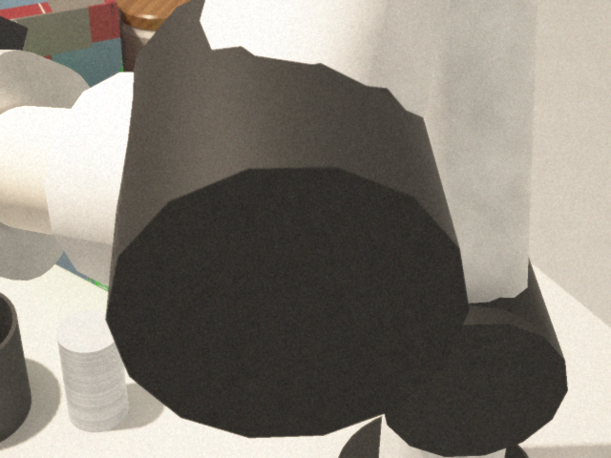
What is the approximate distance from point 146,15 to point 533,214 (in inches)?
58.54

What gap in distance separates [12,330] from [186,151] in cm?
50.6

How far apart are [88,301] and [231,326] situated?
0.620 meters

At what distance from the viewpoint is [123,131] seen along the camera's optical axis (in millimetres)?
364

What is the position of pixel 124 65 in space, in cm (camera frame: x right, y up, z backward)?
(-16.4, 14.8, -106.3)

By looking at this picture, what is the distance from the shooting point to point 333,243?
0.309 m

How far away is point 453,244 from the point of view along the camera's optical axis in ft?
1.025

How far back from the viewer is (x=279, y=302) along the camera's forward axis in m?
0.321

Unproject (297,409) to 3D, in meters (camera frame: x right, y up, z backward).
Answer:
(-0.002, -0.053, -0.346)

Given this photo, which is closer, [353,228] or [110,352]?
[353,228]

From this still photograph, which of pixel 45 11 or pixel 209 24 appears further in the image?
pixel 45 11

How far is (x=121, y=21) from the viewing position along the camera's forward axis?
3.432ft

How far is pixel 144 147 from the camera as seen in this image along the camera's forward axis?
336 millimetres

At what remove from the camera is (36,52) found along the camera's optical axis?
957 mm

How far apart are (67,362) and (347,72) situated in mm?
492

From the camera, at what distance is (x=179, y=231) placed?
303 mm

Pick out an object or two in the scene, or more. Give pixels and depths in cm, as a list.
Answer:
- cylinder [92, 372]: 78.1 cm

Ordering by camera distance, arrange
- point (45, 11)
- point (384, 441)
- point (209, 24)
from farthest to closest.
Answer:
point (45, 11) > point (384, 441) > point (209, 24)
